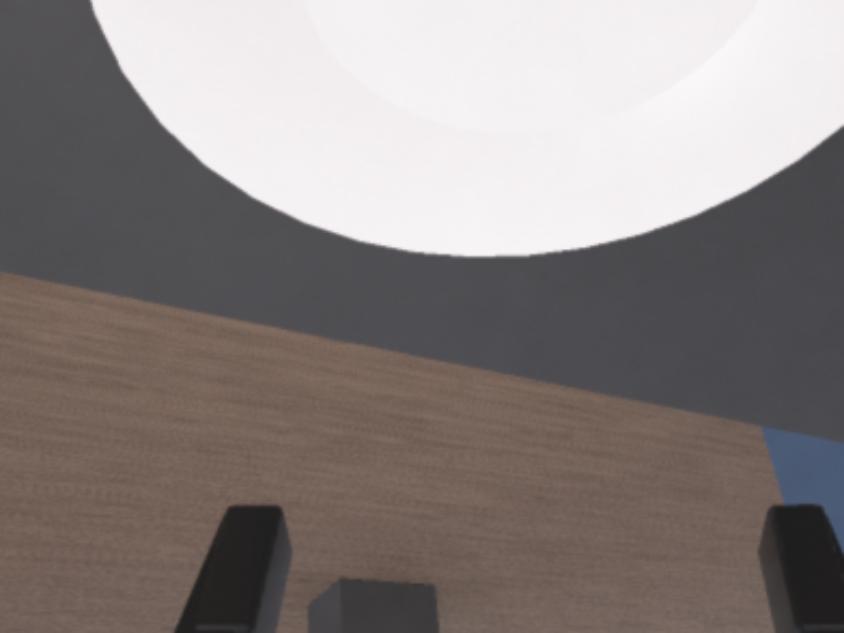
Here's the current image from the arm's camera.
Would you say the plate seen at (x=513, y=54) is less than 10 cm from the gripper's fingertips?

No.

